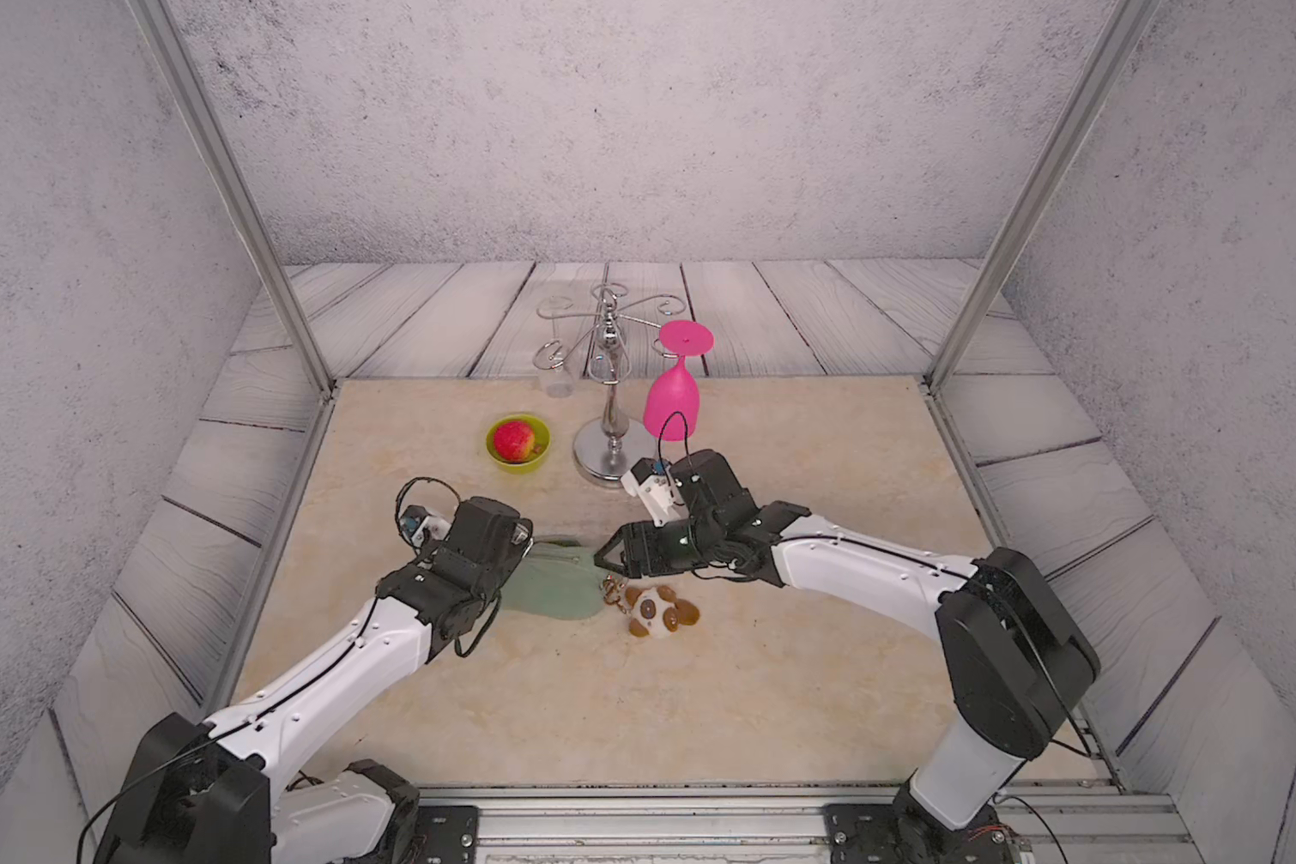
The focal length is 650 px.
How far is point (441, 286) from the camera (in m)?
1.115
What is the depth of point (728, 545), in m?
0.683
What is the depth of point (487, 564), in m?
0.662
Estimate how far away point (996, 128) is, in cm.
91.5
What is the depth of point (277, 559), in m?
1.002
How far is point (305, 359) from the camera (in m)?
1.198
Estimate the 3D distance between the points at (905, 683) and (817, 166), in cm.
73.8
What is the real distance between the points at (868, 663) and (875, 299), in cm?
61.5
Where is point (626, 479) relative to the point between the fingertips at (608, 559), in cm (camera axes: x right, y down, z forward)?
2.3, -10.8, -2.2
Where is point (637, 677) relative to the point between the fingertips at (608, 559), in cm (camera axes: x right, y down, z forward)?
4.0, 16.3, 1.9
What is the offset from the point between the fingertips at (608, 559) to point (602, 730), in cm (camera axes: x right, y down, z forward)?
-0.7, 21.4, -2.5
